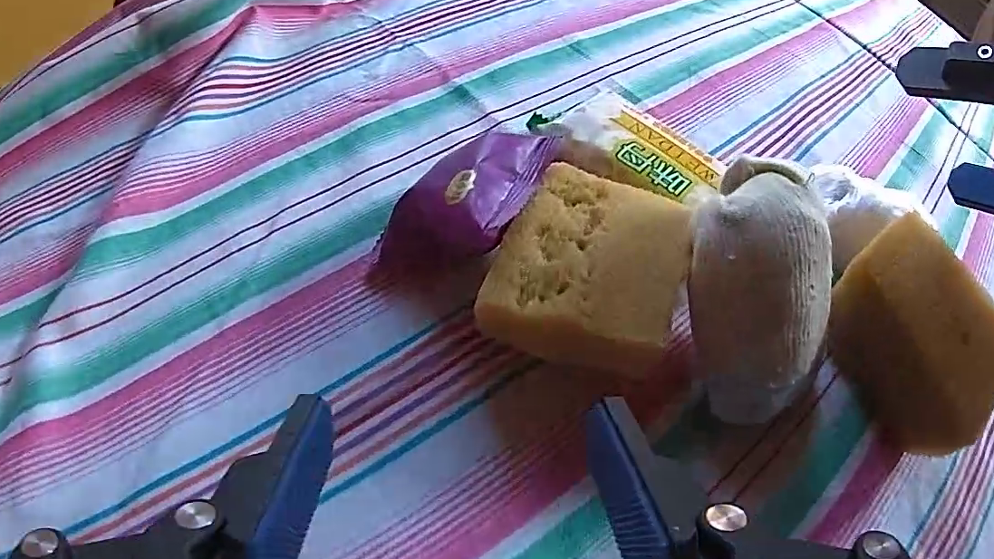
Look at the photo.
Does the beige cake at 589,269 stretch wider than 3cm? yes
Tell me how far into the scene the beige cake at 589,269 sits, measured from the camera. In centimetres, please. 16.6cm
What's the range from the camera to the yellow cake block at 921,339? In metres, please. 0.133m
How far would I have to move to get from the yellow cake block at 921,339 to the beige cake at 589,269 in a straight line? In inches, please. 4.7in
